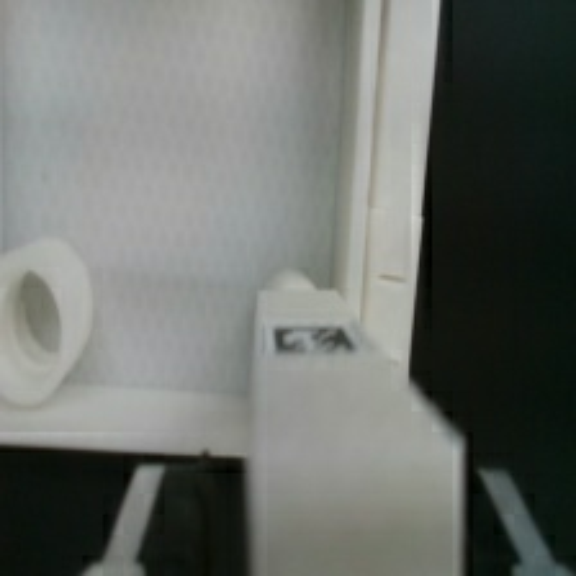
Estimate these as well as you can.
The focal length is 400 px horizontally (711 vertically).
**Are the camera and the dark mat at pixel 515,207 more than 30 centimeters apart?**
No

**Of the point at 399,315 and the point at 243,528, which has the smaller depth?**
The point at 399,315

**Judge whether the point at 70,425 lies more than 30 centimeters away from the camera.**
No

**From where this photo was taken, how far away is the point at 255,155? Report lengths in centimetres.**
18.1 centimeters

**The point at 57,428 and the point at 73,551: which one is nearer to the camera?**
The point at 57,428

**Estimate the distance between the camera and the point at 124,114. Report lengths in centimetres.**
17.2 centimeters

